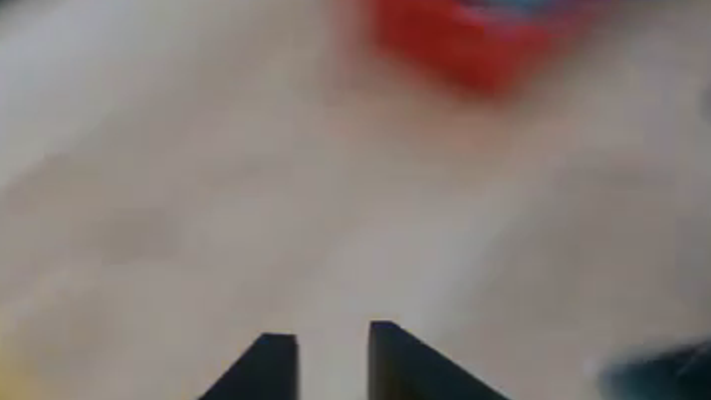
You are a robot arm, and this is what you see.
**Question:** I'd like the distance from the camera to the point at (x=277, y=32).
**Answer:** About 36.4 centimeters from the camera.

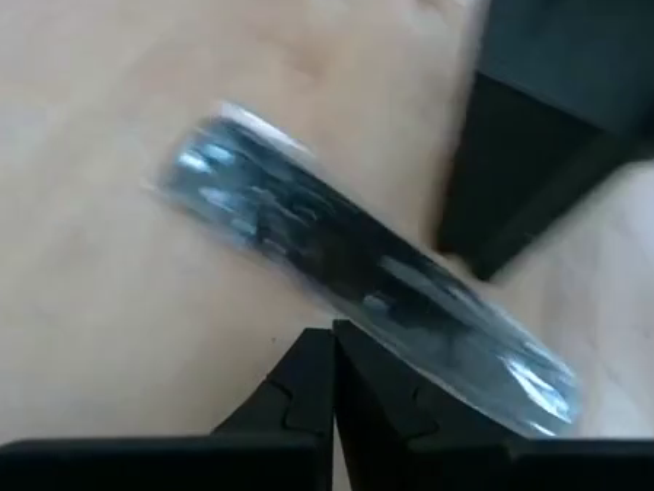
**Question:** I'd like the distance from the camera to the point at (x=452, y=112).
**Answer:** About 15.7 centimeters from the camera.

